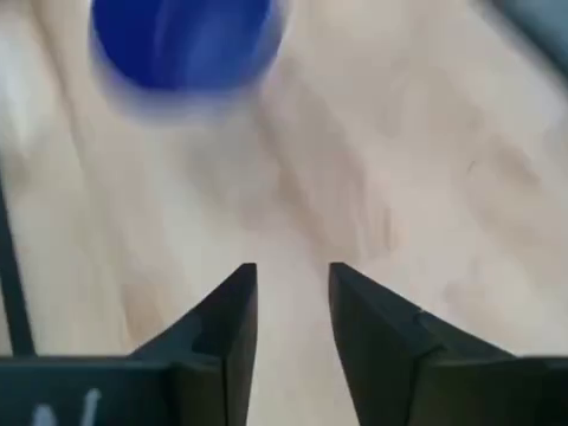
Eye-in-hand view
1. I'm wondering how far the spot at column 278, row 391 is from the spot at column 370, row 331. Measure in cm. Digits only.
17.1
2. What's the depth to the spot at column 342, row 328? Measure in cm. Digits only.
9.1
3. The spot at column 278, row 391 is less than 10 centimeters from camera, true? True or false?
False
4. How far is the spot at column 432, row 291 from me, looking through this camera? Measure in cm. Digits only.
23.7
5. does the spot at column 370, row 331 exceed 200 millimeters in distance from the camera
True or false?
False
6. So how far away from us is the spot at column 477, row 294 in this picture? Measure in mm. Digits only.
234
